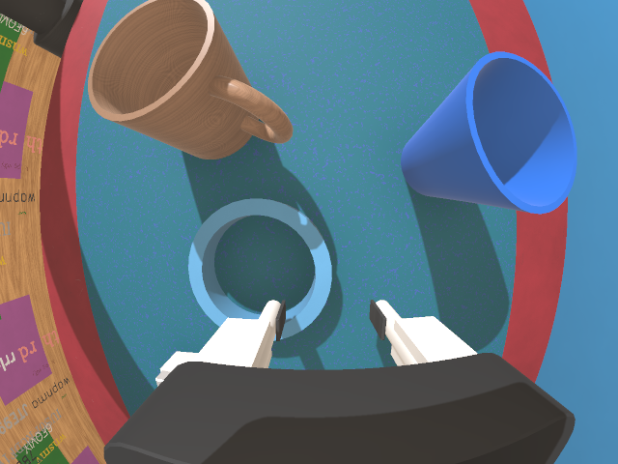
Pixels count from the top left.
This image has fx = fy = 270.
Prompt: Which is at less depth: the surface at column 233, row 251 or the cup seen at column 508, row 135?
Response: Closer: the cup seen at column 508, row 135

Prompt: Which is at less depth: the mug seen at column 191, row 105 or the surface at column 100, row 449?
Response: Closer: the mug seen at column 191, row 105

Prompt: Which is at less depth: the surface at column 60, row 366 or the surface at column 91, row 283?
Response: Closer: the surface at column 91, row 283

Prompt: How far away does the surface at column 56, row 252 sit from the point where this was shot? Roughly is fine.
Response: 20 centimeters from the camera.

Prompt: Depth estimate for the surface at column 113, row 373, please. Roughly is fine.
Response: About 21 centimeters from the camera.

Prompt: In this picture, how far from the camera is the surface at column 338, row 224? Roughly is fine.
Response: 19 centimeters or so.

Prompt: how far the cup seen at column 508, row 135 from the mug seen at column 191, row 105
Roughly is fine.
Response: About 17 centimeters, straight-line.

